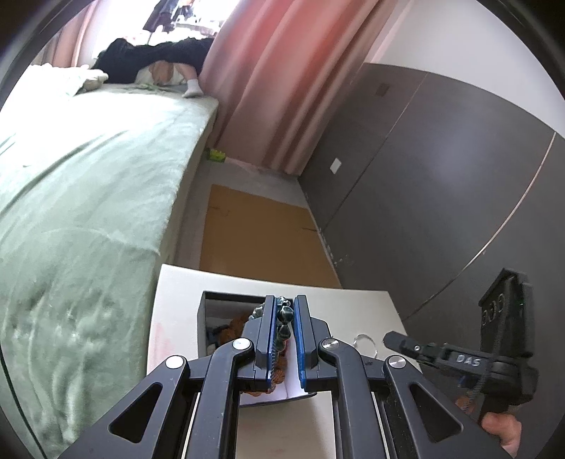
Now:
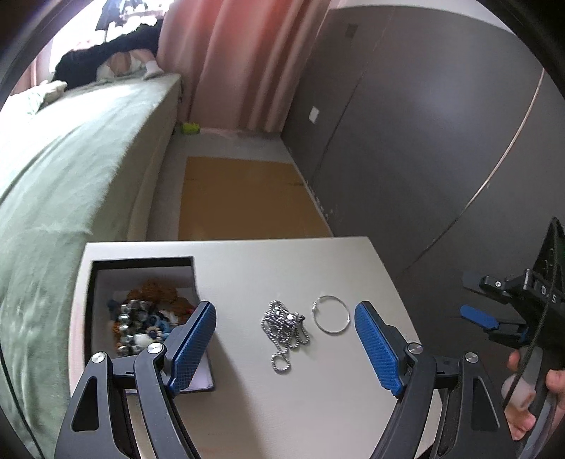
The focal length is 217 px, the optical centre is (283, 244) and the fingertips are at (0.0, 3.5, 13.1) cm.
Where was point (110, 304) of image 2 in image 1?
[205, 331]
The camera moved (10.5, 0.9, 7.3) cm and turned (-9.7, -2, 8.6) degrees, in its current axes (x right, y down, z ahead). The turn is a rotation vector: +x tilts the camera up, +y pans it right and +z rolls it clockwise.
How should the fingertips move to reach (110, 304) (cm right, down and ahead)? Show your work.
In image 1: (205, 331)
Lens distortion: too large to triangulate
Depth ≈ 15.8 cm
Right of the camera ≈ -17.2 cm
Down from the camera ≈ 5.9 cm
Offset = (right, down, depth) − fingertips = (-17.2, 5.9, 15.8) − (0.0, 3.5, 13.1) = (-17.2, 2.4, 2.7) cm
Between the fingers? no
